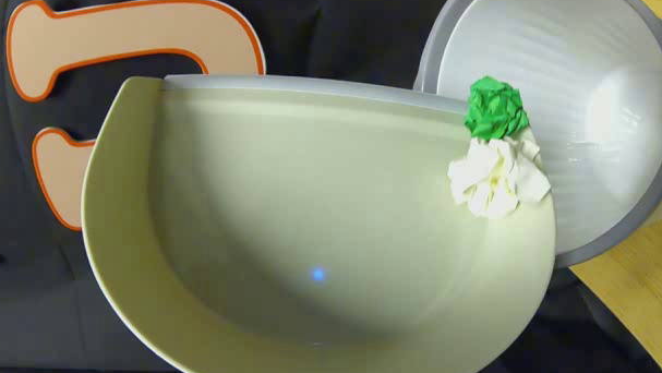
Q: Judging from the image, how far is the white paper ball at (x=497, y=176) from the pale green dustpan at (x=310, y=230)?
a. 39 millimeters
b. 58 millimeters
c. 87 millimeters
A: c.
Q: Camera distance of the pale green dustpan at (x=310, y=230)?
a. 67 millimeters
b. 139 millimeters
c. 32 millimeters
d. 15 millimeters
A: b.
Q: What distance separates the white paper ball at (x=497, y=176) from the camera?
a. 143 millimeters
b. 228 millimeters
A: a.
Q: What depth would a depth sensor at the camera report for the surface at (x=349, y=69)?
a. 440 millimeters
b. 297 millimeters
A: a.
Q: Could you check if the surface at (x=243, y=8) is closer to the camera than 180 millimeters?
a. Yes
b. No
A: b.
